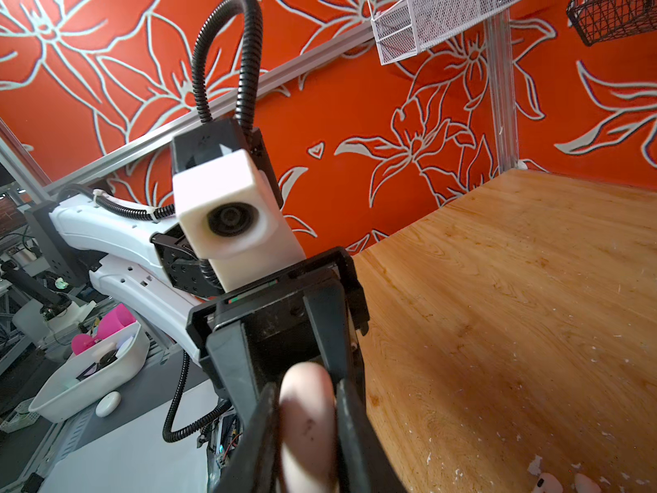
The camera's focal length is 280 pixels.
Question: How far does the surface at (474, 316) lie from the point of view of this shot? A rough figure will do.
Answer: approximately 46 centimeters

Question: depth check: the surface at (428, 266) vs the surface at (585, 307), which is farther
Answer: the surface at (428, 266)

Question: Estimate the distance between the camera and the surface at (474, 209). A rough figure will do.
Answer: approximately 70 centimeters

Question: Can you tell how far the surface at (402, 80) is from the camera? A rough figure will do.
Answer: approximately 66 centimeters

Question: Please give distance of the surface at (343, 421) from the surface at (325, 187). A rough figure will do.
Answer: approximately 64 centimeters

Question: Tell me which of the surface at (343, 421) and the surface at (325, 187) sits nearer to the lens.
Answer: the surface at (343, 421)

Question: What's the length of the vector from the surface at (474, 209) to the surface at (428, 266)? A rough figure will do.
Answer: approximately 22 centimeters

